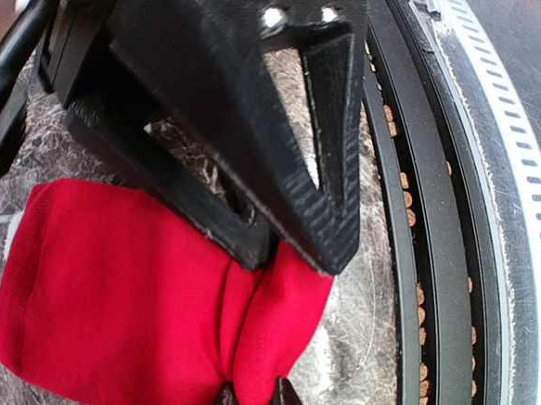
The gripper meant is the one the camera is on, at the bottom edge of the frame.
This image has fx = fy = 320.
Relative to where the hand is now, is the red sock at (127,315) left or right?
Left
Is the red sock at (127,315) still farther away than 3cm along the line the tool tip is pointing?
No
